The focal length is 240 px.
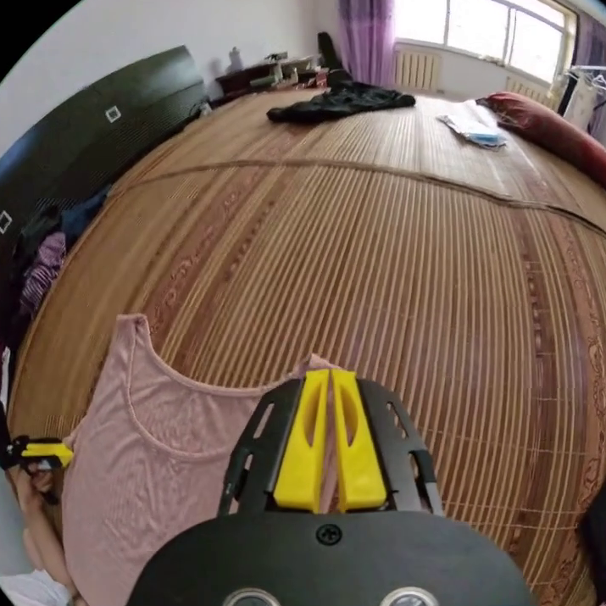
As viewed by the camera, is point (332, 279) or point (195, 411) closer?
point (195, 411)

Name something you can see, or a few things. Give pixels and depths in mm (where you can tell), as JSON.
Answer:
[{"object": "mat", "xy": [401, 266], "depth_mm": 329}, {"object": "red pillow", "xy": [562, 139]}, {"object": "dark garment", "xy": [341, 102]}]

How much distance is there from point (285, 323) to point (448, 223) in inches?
12.79

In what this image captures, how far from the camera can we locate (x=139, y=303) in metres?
0.395

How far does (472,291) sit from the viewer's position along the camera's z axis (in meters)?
0.286

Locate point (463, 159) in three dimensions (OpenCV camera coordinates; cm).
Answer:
(39.4, -39.4, 48.1)

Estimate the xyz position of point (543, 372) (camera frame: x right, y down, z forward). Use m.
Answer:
(0.311, 0.075, 0.198)

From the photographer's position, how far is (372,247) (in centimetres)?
35.2

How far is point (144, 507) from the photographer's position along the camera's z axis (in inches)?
8.18

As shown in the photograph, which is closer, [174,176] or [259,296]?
[259,296]

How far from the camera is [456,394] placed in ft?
0.731

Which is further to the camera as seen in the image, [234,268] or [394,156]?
[394,156]

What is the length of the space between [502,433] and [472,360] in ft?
0.322

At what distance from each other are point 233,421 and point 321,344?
0.143 metres

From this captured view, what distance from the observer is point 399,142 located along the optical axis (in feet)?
1.806

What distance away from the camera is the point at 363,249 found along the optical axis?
35.3 centimetres

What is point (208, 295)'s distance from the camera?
0.365 metres

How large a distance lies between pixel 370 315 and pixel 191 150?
0.949m
